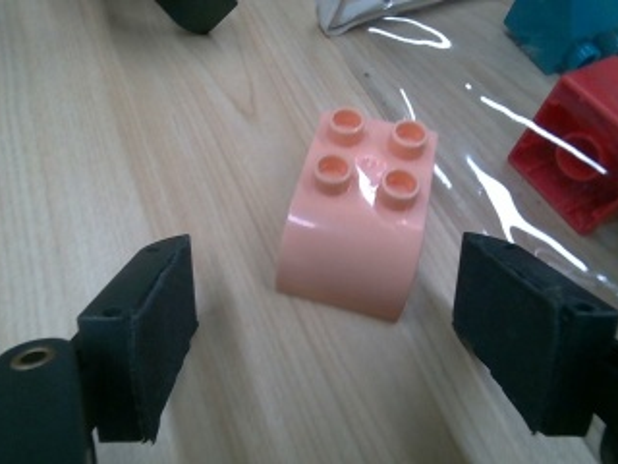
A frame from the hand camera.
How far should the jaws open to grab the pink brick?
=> 31 millimeters
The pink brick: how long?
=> 50 millimeters
